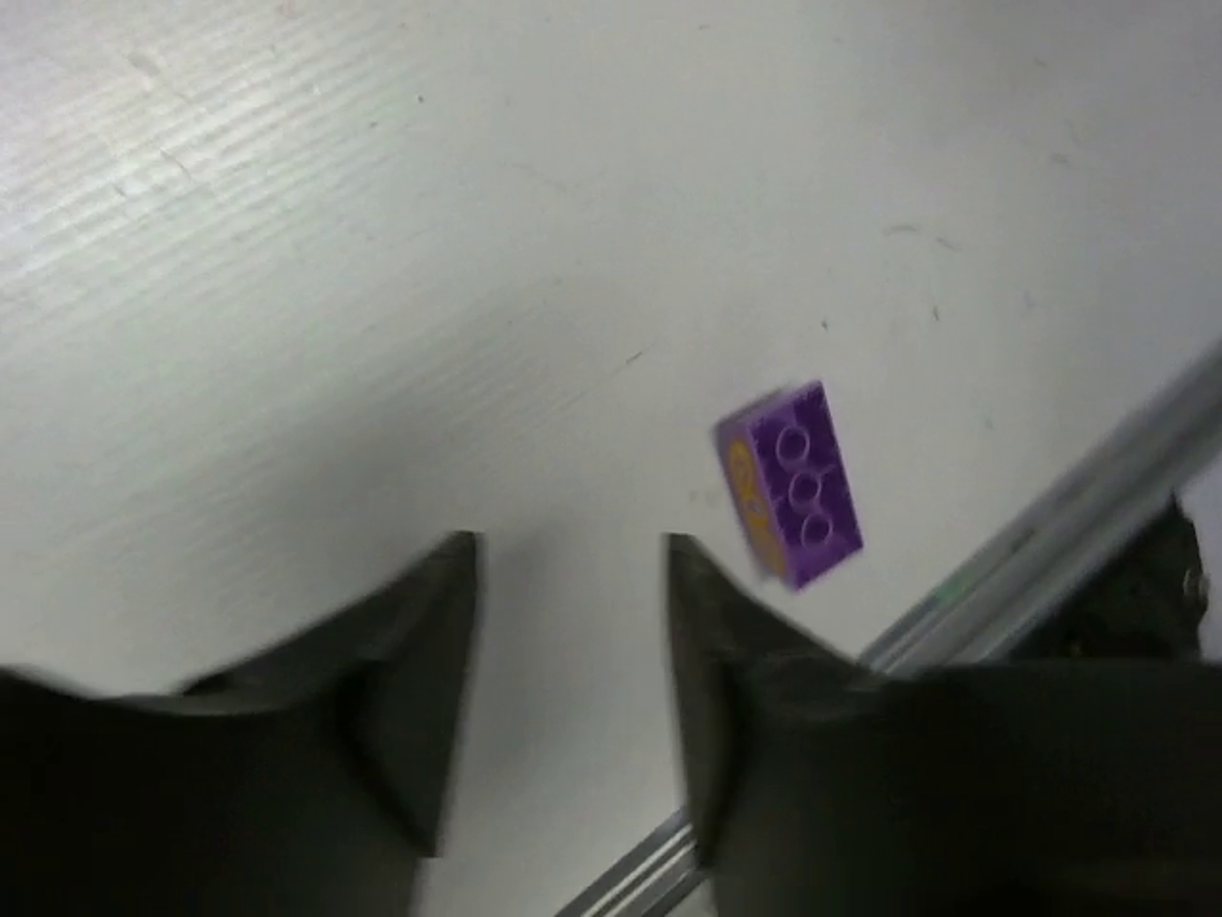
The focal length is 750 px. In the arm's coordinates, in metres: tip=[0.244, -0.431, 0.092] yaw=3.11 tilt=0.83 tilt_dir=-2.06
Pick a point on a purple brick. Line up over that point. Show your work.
Purple brick: at (783, 463)
Spot straight below the gripper: (465, 484)
Gap right in the image ≈ 0.097 m
Gap up in the image ≈ 0.003 m
Image right, in the arm's axes = (cos(yaw), sin(yaw)) = (cos(3.11), sin(3.11)) = (-1.000, 0.032)
Image up, in the arm's axes = (-sin(yaw), cos(yaw)) = (-0.032, -1.000)
Move = gap right × image right + gap up × image up = 0.097 × (-1.000, 0.032) + 0.003 × (-0.032, -1.000) = (-0.097, 0.000) m
New position = tip + move = (0.244, -0.431) + (-0.097, 0.000) = (0.147, -0.431) m
Length of the move = √((-0.097)² + 0.000²) = 0.097 m
Lined up to begin with (within 0.02 m)? 0.097 ≥ 0.02, so no
